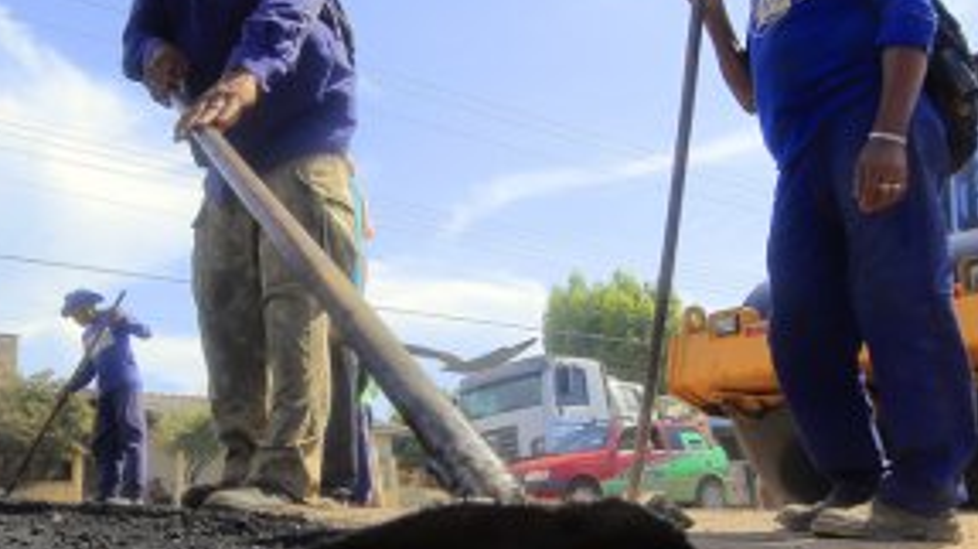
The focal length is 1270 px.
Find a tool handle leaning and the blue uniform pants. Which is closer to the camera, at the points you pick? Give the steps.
Tool handle leaning: at (669, 233), depth ≈ 315.6 cm
Blue uniform pants: at (877, 312), depth ≈ 273.7 cm
Comparison: 273.7 < 315.6
Answer: blue uniform pants
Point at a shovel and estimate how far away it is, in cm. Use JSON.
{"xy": [465, 540], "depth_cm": 145.0}
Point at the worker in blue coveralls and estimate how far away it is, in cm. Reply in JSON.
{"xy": [270, 107], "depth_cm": 302.8}
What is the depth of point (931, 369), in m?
2.675
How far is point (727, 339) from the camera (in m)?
4.348
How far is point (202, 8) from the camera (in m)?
3.051
